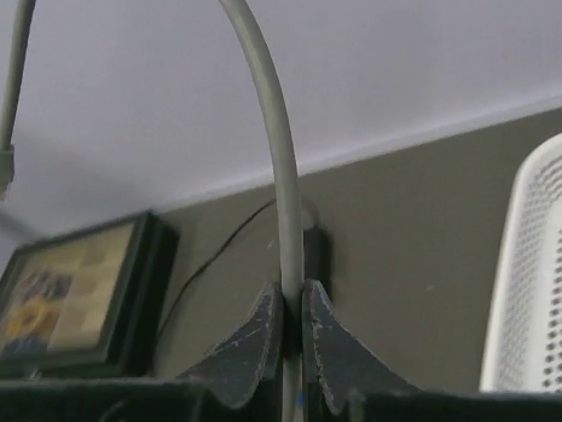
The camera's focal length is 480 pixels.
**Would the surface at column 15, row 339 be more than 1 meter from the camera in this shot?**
no

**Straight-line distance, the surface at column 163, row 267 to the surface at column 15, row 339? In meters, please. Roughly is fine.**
Estimated: 0.26 meters.

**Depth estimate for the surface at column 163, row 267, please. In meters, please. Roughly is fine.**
Close to 0.77 meters.

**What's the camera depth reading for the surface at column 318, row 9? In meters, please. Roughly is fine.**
About 0.55 meters from the camera.

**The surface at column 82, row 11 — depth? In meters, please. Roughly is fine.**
Close to 0.58 meters.

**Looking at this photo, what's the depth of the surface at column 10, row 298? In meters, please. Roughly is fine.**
About 0.84 meters from the camera.

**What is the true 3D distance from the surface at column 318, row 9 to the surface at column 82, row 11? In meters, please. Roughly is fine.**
The distance is about 0.28 meters.

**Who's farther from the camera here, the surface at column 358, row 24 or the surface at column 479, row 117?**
The surface at column 479, row 117 is the farther one.

